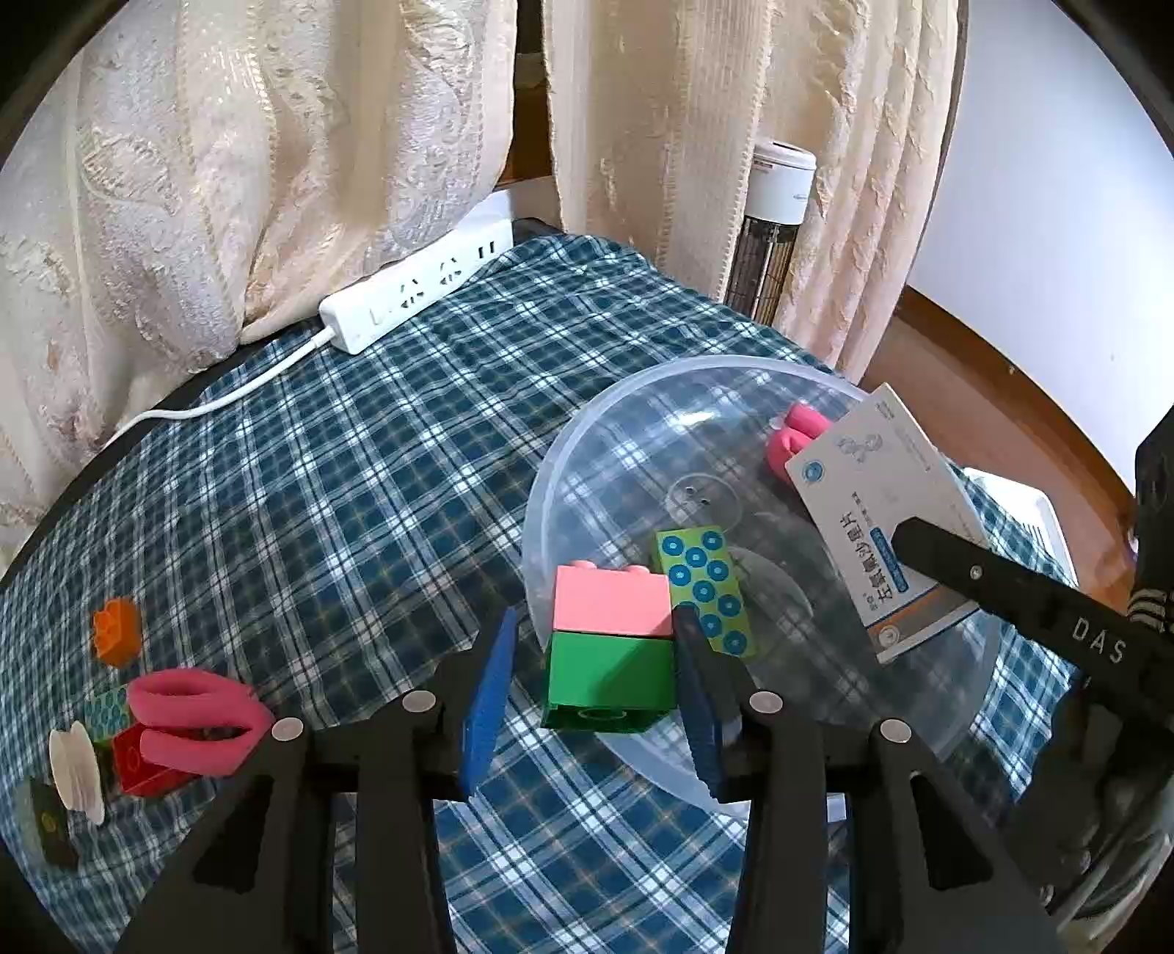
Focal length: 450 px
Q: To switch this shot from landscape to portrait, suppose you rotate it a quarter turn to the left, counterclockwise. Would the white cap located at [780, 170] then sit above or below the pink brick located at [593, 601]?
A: Above.
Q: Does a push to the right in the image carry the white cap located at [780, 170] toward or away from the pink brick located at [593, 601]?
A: Away from.
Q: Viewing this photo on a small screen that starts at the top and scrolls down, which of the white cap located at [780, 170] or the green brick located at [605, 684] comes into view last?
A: The green brick.
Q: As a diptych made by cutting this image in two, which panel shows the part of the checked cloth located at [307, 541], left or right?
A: Left.
